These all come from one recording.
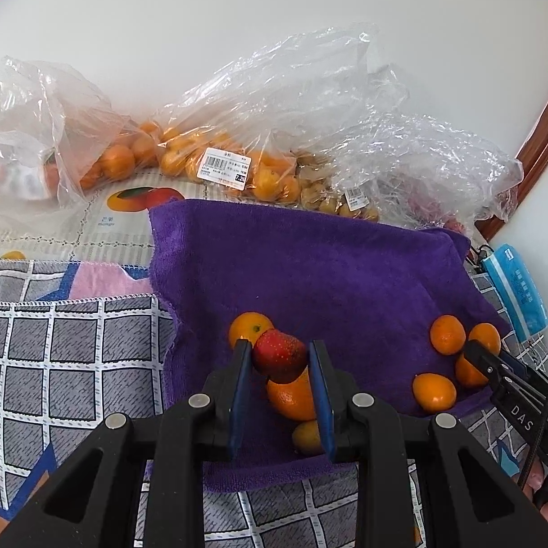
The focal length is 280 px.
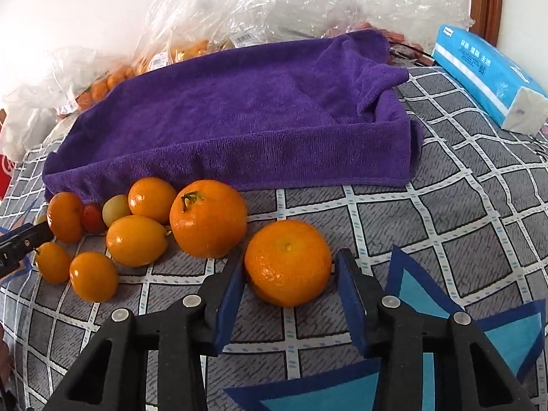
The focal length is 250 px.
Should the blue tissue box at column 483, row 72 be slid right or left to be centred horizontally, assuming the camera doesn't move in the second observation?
left

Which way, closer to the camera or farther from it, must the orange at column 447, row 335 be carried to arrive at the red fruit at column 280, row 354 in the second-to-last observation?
closer

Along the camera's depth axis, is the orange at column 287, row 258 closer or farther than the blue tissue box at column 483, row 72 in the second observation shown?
closer

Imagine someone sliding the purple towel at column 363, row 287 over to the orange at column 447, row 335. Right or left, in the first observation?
right

